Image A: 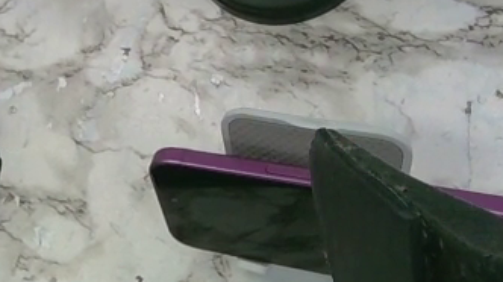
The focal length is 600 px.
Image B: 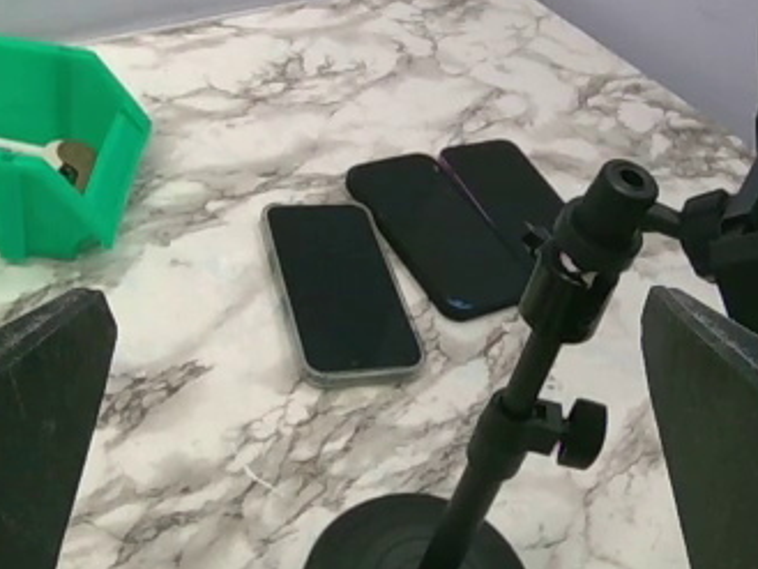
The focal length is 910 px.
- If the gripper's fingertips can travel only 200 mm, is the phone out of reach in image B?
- yes
